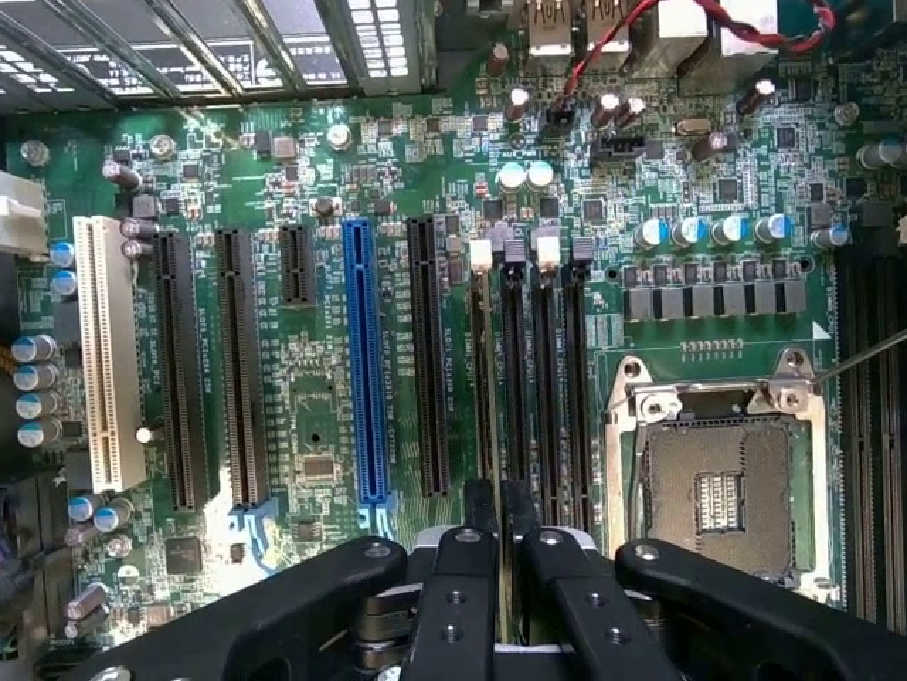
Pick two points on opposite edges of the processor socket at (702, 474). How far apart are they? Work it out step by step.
True size ≈ 7.8 cm
Endpoints: (605, 477), (828, 472)
Apparent size = √((828 - 605)² + (477 - 472)²) = 223 px
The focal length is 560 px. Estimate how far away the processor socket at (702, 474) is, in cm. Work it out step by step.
Distance = focal length × true size / apparent size = 560 × 7.8 / 223 = 19.6 cm
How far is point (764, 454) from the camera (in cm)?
18.9
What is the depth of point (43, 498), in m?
0.174
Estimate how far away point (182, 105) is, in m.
0.185
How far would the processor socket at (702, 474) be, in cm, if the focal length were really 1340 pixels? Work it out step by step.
Distance = focal length × true size / apparent size = 1340 × 7.8 / 223 = 46.9 cm
